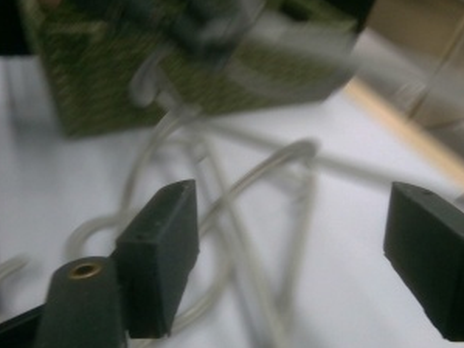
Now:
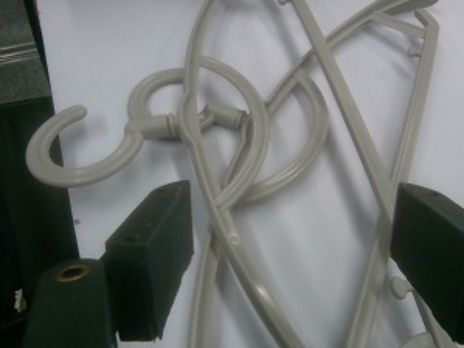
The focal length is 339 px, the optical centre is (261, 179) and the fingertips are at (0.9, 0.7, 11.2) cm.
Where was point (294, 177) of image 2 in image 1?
[205, 309]
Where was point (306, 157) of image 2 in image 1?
[215, 290]
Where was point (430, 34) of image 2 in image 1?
[313, 179]
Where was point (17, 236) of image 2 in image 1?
out of view
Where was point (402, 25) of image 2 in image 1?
[292, 173]
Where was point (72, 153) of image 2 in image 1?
[11, 298]
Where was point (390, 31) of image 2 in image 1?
[281, 179]
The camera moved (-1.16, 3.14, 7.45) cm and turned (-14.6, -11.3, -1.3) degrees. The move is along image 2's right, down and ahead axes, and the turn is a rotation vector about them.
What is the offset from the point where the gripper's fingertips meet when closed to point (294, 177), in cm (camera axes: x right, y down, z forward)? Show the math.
Same point in image 1: (205, 309)
Lens distortion: small
Corrected for the turn = (205, 309) rotated by (14.6, 11.3, 1.3) degrees = (272, 215)
Parallax in y = 215 - 177 = 38 px
Pixels from centre = 215 - 179 = 36 px
Depth = (focal length · move down - pixels from centre · move ahead) / parallax = (339 · 3.14 - 36 · 7.45) / 38 = (1064.46 - 268.2) / 38 = 796.26 / 38 = 21.0 cm
Right of the camera = (x - centre x) · depth / focal length = (294 - 261) · 21.0 / 339 = 2.0 cm
Down from the camera = (y - centre y) · depth / focal length = (177 - 179) · 21.0 / 339 = -0.1 cm
Offset = (right, down, depth) - fingertips = (2.0, -0.1, 21.0) - (0.9, 0.7, 11.2) = (1.1, -0.8, 9.8) cm
Is that point where the fingertips would close? no
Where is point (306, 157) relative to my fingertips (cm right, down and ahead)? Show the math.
Same point in image 1: (215, 290)
Lens distortion: small
Corrected for the turn = (215, 290) rotated by (14.6, 11.3, 1.3) degrees = (282, 199)
Parallax in y = 199 - 157 = 42 px
Pixels from centre = 199 - 179 = 20 px
Depth = (focal length · move down - pixels from centre · move ahead) / parallax = (339 · 3.14 - 20 · 7.45) / 42 = (1064.46 - 149) / 42 = 915.46 / 42 = 21.8 cm
Right of the camera = (x - centre x) · depth / focal length = (306 - 261) · 21.8 / 339 = 2.9 cm
Down from the camera = (y - centre y) · depth / focal length = (157 - 179) · 21.8 / 339 = -1.4 cm
Offset = (right, down, depth) - fingertips = (2.9, -1.4, 21.8) - (0.9, 0.7, 11.2) = (2.0, -2.1, 10.6) cm
Is that point where the fingertips would close? no
